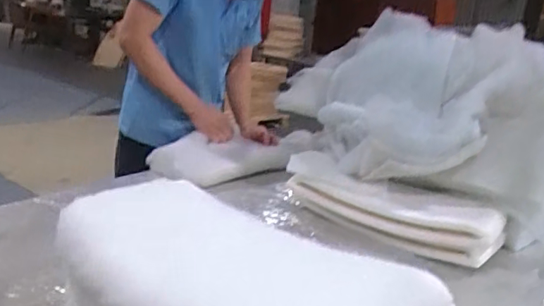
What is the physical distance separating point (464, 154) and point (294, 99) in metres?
0.508

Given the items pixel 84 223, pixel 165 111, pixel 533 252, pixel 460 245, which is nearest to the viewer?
pixel 84 223

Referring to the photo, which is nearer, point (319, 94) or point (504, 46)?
point (504, 46)

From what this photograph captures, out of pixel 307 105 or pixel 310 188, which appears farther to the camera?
pixel 307 105

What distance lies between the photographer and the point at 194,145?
1484mm

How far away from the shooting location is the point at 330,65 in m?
1.393

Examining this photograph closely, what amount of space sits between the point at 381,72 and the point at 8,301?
883 millimetres

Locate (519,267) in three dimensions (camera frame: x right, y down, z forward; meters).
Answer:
(0.521, 0.241, 1.121)

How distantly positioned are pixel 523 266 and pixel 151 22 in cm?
112.1

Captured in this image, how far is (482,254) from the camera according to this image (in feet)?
3.412

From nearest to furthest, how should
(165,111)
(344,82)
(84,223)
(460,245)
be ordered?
(84,223), (460,245), (344,82), (165,111)

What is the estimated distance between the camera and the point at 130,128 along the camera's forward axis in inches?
61.59

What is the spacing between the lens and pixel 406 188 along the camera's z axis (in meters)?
1.191

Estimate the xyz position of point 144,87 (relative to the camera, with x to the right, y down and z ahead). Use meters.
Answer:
(-0.378, -0.195, 1.574)

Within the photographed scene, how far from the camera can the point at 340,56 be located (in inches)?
55.39

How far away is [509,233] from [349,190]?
35.8 centimetres

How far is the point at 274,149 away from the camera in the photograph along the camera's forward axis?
1.530 metres

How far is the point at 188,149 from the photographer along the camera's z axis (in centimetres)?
144.4

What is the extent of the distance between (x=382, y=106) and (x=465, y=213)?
28.3cm

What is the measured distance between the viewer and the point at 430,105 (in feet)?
3.742

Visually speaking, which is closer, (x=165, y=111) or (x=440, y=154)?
(x=440, y=154)

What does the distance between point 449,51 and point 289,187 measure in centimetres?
48.7

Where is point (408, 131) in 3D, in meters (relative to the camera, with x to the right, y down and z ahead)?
(0.286, -0.045, 1.118)
